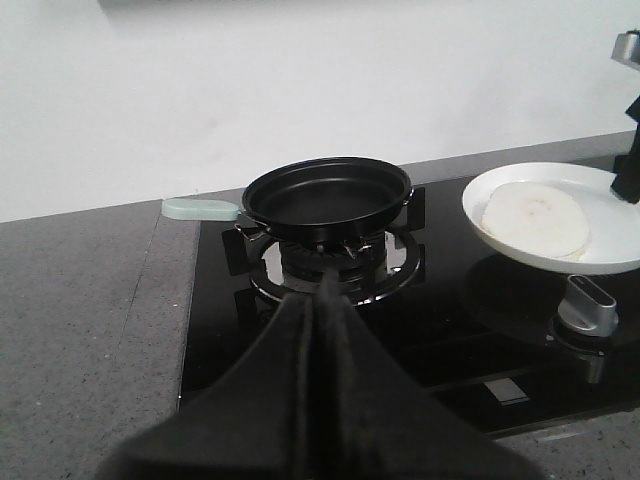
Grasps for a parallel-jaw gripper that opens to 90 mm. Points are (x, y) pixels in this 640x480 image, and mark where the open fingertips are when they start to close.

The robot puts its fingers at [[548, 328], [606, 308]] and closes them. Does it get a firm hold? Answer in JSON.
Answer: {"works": true}

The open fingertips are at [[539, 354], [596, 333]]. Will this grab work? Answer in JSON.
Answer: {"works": false, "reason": "finger_hits_object"}

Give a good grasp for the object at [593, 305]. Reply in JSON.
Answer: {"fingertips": [[555, 300], [613, 348]]}

